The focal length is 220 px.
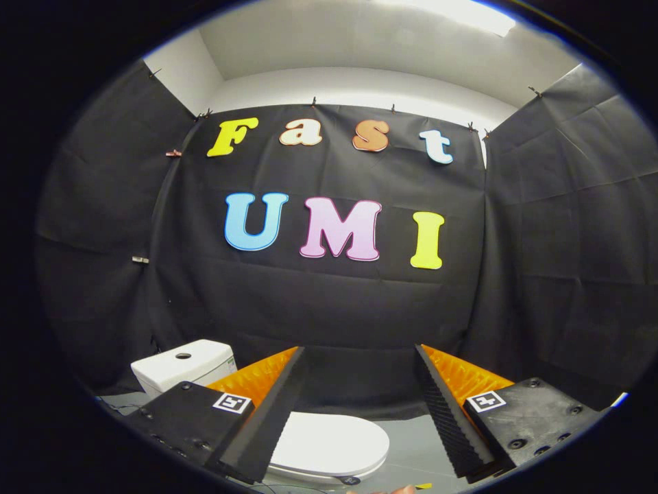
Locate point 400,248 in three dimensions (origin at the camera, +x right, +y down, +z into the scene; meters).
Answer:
(0.319, 0.008, 0.953)

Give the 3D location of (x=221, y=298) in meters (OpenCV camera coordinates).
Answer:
(-0.540, 0.281, 0.963)

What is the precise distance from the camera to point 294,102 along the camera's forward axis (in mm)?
1126

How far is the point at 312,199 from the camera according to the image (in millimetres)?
1016

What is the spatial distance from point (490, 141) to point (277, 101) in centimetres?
140.9

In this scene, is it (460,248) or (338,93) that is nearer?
(460,248)

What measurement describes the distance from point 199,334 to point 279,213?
34.28 inches

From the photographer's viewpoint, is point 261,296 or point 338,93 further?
point 338,93

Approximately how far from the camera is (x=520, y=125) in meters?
0.637

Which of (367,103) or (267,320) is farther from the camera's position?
(367,103)

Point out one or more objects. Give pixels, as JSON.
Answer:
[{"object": "tank", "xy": [183, 365]}, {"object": "closed toilet lid", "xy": [330, 444]}]

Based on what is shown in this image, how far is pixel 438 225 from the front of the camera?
37.59 inches

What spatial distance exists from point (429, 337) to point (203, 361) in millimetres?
956

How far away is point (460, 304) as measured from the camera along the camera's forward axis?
2.949 feet

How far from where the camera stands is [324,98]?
3.674 ft

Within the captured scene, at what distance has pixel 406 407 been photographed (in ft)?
2.964

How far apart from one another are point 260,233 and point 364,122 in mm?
905

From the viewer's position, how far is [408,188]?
3.272 feet
